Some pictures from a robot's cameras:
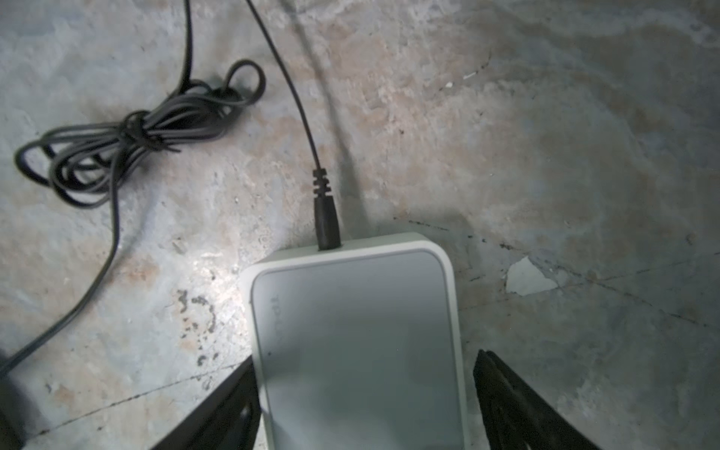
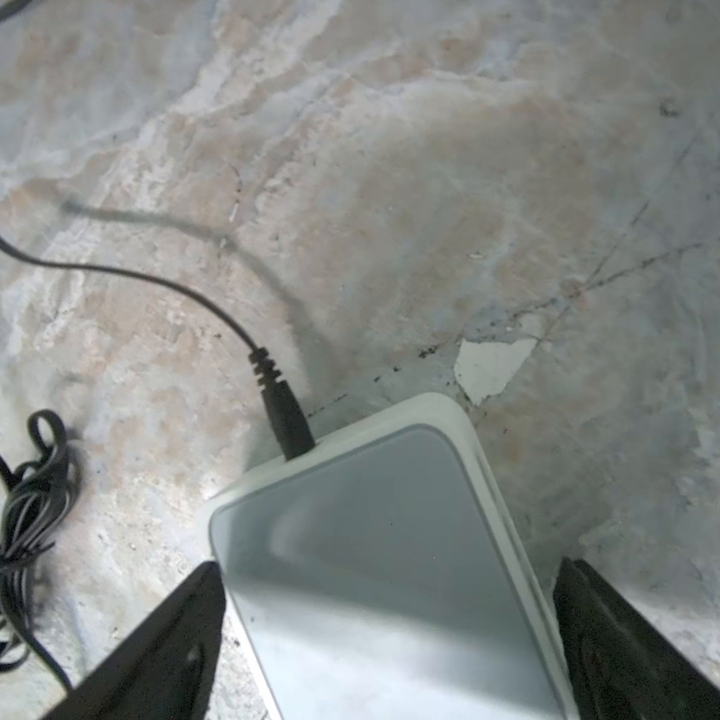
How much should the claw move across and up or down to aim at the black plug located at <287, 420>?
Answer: 2.6 centimeters left; 2.1 centimeters up
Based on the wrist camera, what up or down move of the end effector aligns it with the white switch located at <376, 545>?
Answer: 0.9 centimeters up
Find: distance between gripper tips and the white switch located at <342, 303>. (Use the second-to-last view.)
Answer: 3.0 centimeters
